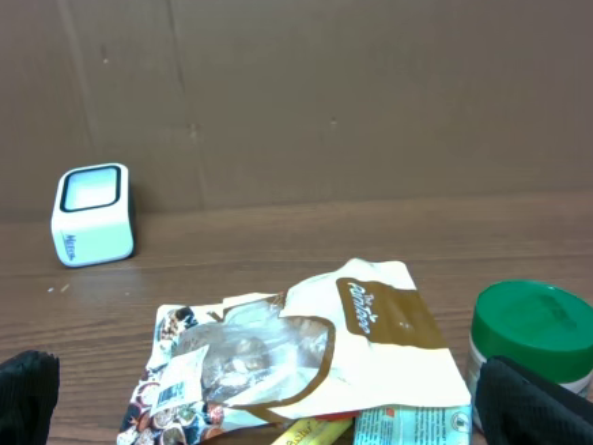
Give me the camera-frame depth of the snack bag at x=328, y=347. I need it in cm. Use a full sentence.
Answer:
The depth at the snack bag at x=328, y=347 is 27.4 cm.
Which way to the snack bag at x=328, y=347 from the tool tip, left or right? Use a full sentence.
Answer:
With the gripper as reference, the snack bag at x=328, y=347 sits to the right.
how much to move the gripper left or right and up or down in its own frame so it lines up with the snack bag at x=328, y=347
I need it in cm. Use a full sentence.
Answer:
To line the gripper up with the snack bag at x=328, y=347 in its own frame, it should move 3.7 cm right and 11.8 cm down.
